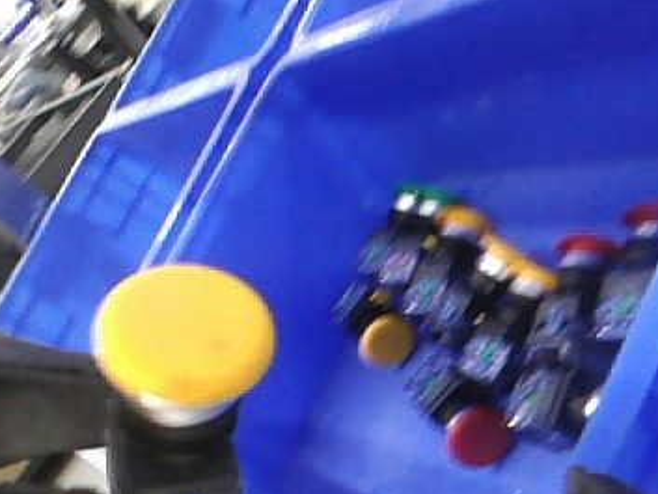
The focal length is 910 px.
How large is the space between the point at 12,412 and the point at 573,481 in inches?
6.54

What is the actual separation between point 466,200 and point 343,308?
12.2 centimetres

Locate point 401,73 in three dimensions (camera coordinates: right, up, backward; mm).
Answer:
(49, 116, -630)

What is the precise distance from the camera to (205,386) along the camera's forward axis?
0.18m

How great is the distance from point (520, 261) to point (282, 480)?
0.837 ft

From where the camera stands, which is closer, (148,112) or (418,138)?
(418,138)

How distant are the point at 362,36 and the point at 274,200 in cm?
14.4

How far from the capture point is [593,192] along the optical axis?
584 millimetres

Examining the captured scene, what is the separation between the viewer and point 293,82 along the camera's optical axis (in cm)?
69.1

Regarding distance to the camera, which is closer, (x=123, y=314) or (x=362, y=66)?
(x=123, y=314)

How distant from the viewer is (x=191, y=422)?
19.4cm

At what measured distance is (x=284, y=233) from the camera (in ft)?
2.26

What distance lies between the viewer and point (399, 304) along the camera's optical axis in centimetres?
66.2

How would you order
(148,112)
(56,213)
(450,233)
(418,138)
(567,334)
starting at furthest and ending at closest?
(56,213) → (148,112) → (418,138) → (450,233) → (567,334)

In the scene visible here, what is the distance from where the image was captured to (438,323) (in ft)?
1.96

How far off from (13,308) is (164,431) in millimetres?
872

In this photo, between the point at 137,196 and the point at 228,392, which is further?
the point at 137,196

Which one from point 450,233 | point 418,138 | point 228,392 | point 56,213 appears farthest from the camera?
point 56,213

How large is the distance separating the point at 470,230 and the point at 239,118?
0.19 metres

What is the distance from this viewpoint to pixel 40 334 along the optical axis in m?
1.02

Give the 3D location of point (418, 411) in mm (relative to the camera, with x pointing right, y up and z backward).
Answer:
(60, -110, -610)

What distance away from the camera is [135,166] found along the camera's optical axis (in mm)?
1072

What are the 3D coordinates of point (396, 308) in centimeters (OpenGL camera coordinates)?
(4.9, -4.5, -66.6)
